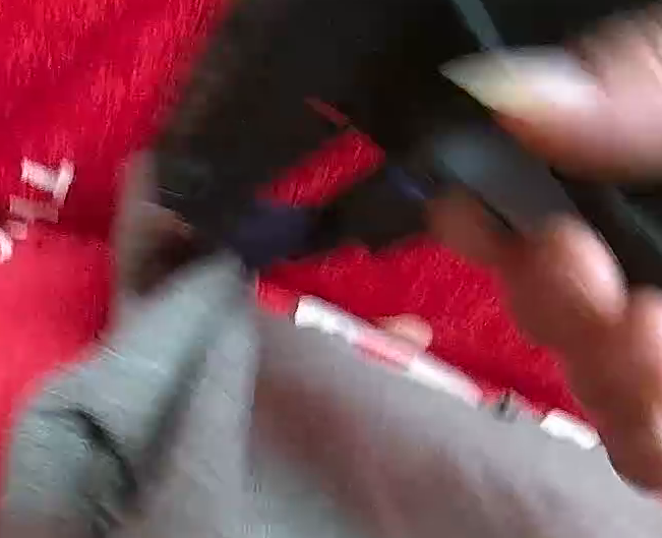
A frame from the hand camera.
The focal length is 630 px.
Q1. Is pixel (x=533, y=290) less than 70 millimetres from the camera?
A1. No

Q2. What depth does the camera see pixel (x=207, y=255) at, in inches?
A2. About 7.3 inches.

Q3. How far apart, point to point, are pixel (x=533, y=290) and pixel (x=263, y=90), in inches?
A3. ~2.4 inches

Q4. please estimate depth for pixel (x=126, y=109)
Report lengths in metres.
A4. 0.337 metres, roughly.

